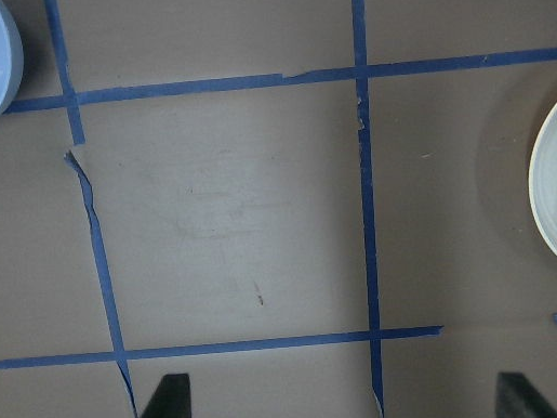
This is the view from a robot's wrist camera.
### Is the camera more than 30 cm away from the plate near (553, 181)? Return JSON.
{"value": true}

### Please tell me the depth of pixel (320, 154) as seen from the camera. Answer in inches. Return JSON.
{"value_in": 16.7}

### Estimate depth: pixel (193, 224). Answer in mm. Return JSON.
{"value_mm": 445}

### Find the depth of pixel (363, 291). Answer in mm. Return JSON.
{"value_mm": 455}

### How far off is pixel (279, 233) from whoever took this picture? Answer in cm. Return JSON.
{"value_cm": 44.4}

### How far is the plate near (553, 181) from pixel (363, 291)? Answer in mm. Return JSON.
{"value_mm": 187}

